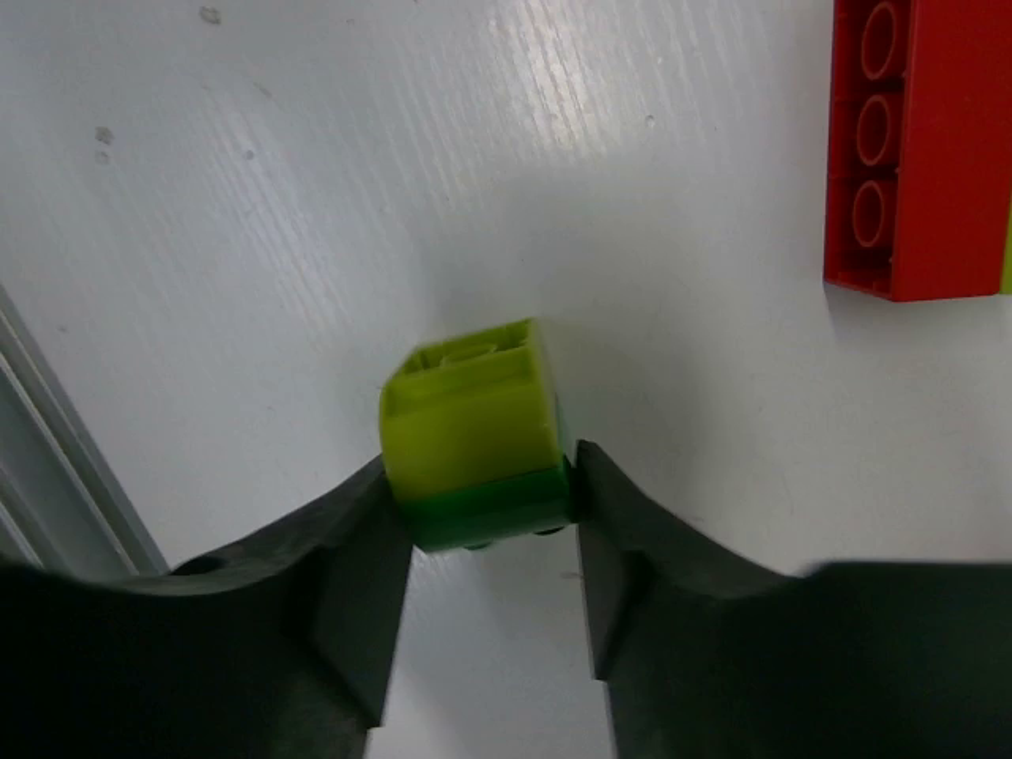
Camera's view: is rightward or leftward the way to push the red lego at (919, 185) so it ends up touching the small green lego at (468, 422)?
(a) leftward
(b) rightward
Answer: a
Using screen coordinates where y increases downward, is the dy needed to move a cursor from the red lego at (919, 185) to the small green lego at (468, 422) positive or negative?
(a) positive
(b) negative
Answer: a
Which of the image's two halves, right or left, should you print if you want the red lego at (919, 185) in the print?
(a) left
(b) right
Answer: b
